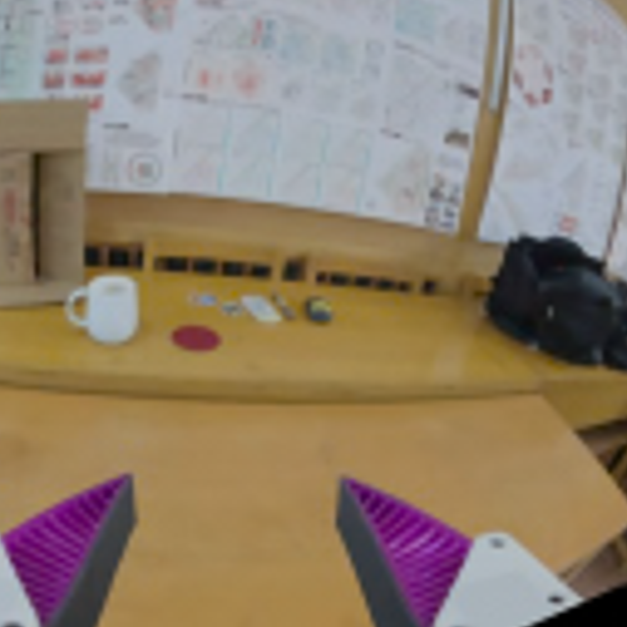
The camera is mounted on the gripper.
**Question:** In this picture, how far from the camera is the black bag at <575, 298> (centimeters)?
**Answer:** Its depth is about 99.0 cm.

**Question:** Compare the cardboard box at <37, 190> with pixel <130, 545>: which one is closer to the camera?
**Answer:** Pixel <130, 545>.

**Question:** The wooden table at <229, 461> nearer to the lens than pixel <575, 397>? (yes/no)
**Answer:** yes

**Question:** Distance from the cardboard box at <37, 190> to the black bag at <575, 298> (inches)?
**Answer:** My estimate is 51.7 in.

